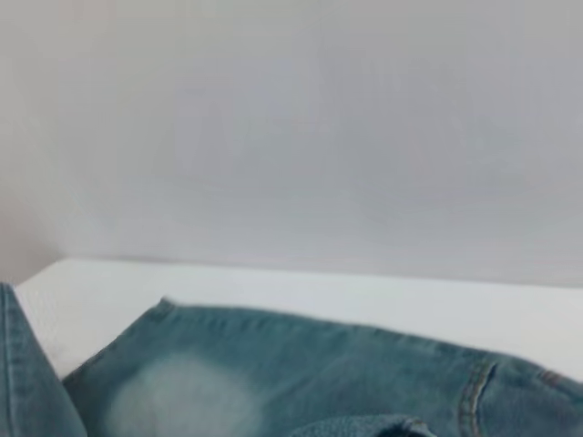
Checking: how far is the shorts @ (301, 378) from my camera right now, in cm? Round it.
41 cm
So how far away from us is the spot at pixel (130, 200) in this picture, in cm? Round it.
68 cm
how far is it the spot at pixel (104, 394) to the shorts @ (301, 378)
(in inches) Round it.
8 in
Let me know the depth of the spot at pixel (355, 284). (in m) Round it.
0.51 m
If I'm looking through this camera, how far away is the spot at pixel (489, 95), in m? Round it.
0.37 m
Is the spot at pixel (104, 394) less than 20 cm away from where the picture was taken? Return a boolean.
false
